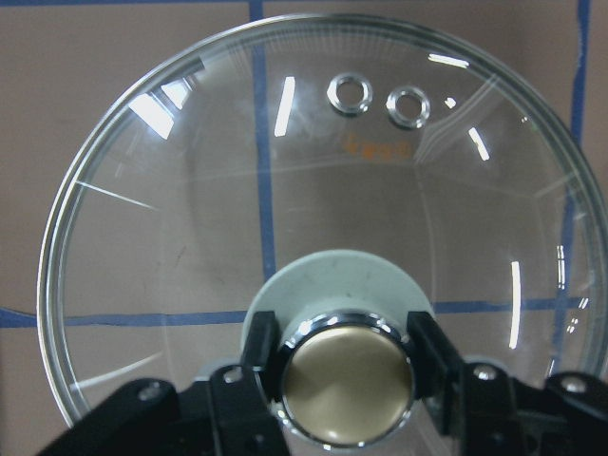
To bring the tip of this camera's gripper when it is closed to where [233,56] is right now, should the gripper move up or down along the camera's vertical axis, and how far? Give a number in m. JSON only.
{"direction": "up", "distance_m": 0.112}

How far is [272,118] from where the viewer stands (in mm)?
309

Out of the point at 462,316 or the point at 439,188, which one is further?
the point at 462,316

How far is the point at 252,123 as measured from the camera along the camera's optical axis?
0.310 meters

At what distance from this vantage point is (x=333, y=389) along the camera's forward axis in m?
0.131

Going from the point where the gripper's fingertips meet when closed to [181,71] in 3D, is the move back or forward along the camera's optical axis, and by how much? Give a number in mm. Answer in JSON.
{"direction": "forward", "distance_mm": 27}

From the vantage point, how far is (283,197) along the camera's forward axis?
0.339 meters

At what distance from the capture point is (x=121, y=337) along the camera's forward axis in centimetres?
34.5

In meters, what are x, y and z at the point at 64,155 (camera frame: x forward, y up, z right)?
(0.345, 0.055, -0.193)

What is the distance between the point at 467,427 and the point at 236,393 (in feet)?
0.165

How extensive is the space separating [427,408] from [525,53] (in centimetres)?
30.8

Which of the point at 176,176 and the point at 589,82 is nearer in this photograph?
the point at 176,176

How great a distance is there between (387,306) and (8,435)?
40.0 cm

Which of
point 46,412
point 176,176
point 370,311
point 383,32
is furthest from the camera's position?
point 46,412

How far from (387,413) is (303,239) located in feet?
0.740

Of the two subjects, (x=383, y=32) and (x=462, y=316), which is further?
(x=462, y=316)

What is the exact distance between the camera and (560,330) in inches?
14.12

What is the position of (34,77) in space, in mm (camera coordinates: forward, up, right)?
(332, 112, -208)

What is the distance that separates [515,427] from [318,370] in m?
0.060

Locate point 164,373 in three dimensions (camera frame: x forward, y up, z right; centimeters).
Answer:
(34.9, -11.6, -11.6)

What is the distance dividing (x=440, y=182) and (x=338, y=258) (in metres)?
0.198

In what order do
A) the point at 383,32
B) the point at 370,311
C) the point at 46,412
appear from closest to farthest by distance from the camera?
the point at 370,311, the point at 383,32, the point at 46,412

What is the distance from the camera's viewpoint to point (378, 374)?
0.429ft

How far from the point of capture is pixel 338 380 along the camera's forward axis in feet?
0.430

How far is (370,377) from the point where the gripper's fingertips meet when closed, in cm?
2.9

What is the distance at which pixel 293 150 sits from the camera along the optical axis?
0.321 metres

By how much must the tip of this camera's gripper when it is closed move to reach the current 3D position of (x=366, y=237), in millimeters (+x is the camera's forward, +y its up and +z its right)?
(196, 30, 32)
